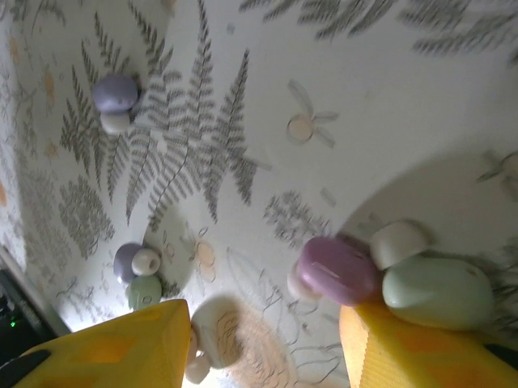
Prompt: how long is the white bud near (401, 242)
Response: 1.4 centimetres

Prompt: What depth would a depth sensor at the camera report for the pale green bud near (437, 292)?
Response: 6.9 centimetres

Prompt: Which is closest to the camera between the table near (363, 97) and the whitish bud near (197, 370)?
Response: the table

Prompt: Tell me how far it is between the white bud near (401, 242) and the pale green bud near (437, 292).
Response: 1.4 centimetres

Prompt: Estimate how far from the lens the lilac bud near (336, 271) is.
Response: 8.5 centimetres

